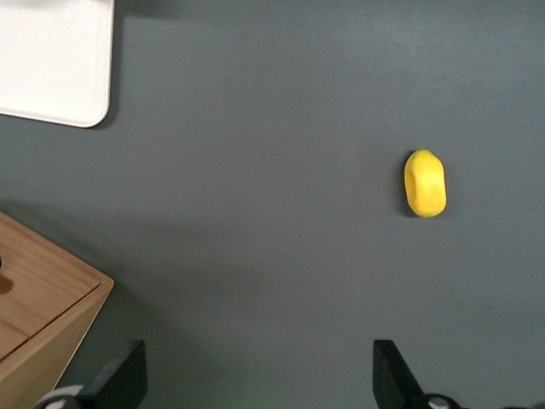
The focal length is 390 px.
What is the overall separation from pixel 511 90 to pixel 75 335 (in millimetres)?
648

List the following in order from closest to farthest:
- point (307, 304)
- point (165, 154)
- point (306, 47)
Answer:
1. point (306, 47)
2. point (165, 154)
3. point (307, 304)

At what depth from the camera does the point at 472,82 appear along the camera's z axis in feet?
1.571

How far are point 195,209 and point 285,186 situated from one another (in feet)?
0.415

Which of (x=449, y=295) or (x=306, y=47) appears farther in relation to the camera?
(x=449, y=295)

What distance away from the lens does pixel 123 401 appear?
12.1 centimetres

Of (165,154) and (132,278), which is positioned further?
(132,278)

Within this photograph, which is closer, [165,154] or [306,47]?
[306,47]

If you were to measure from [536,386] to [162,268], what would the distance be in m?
0.589

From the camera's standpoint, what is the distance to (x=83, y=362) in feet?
1.962

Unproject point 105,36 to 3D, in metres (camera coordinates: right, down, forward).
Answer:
(-0.208, -0.209, 0.487)

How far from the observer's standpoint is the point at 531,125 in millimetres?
486

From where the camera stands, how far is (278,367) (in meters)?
0.582

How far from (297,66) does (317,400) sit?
49.1 cm

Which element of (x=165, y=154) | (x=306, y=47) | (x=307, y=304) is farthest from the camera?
(x=307, y=304)

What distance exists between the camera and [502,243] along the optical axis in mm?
522

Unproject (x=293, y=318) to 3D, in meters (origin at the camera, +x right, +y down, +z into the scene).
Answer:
(0.030, 0.167, 0.562)

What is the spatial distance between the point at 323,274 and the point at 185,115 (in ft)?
0.935

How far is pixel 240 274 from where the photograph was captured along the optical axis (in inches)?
21.71

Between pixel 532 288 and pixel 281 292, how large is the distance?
0.357m

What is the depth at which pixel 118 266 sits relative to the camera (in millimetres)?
559

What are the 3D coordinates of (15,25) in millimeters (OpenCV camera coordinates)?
(-322, -224, 491)

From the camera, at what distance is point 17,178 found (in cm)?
53.9
